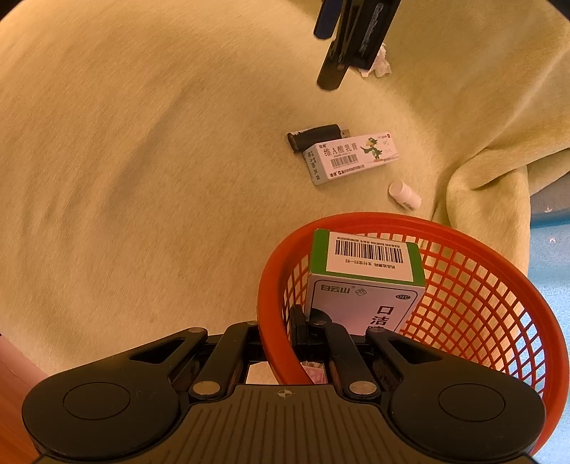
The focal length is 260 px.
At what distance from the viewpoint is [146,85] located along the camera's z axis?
198 mm

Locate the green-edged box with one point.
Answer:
[363,278]

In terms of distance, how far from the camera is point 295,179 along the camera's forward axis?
0.271m

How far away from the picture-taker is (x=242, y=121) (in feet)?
0.802

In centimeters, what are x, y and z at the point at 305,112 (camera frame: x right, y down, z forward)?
(3.3, -16.1, 28.0)

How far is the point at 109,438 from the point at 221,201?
0.711 feet

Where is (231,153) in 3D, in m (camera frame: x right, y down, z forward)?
(-0.044, -0.093, 0.240)

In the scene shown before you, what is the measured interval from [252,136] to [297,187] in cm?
7.0

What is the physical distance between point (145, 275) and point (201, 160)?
114 millimetres

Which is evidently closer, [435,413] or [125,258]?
[435,413]

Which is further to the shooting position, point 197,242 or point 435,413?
point 197,242

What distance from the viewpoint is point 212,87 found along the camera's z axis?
0.751ft

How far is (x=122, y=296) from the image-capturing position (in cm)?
19.6

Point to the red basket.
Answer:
[498, 292]

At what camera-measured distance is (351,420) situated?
0.048 m

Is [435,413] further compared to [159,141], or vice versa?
[159,141]

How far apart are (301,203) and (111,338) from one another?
0.225 meters

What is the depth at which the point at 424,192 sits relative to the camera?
38.4 cm

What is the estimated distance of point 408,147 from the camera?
14.69 inches
